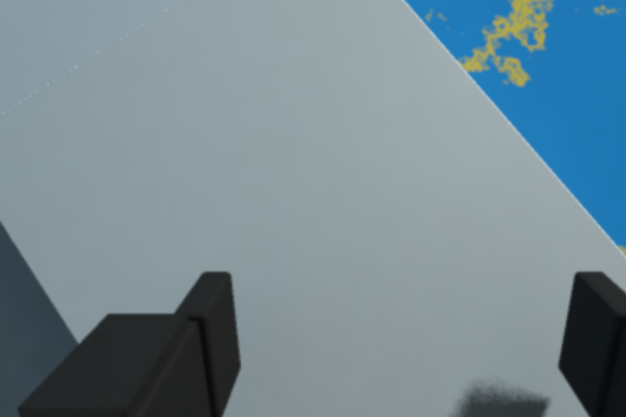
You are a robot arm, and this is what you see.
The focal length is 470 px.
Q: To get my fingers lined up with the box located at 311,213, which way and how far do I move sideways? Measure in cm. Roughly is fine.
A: left by 2 cm
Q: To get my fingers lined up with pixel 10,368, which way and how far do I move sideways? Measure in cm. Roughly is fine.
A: left by 12 cm
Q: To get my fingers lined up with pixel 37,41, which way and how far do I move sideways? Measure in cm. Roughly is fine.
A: left by 13 cm
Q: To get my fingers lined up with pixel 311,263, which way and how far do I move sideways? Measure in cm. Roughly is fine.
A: left by 2 cm
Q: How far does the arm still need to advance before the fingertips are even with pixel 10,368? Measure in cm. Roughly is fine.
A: 3 cm
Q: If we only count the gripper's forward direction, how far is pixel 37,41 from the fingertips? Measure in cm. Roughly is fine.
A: 9 cm
